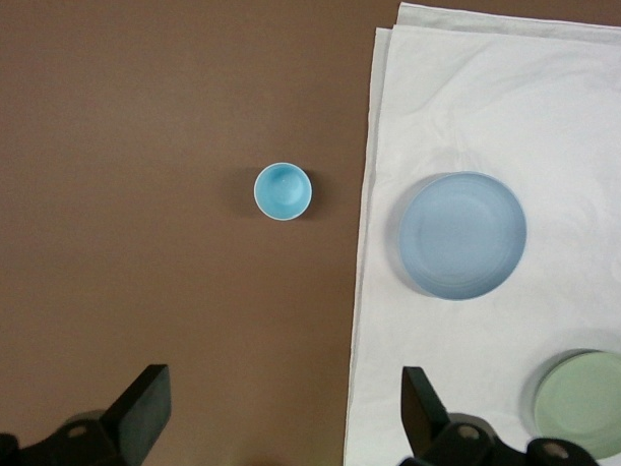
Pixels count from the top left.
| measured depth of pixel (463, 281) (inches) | 24.4 |
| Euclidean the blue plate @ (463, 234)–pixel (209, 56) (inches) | 18.3 |
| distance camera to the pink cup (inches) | Not in view. |
